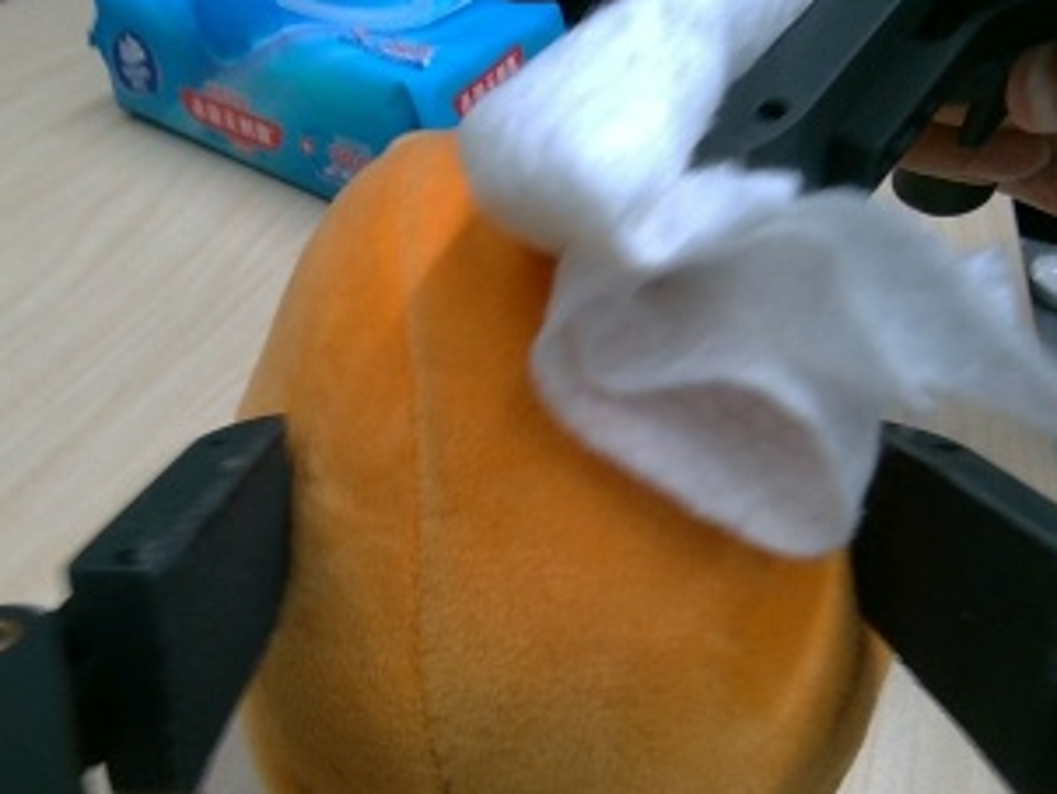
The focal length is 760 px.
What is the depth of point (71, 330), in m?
0.264
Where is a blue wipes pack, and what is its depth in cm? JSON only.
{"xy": [292, 75], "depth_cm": 29.4}
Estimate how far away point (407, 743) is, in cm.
7.7
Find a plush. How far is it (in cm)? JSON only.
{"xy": [554, 662], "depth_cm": 7.5}
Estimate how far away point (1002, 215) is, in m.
0.352
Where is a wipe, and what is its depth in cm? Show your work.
Location: (764, 313)
Edges: (563, 421), (872, 203)
Apparent size = √((872 - 563)² + (421 - 203)²) = 378 px
Real size ≈ 3.1 cm
Depth = focal length × real size / apparent size = 760 × 3.1 / 378 = 6.2 cm
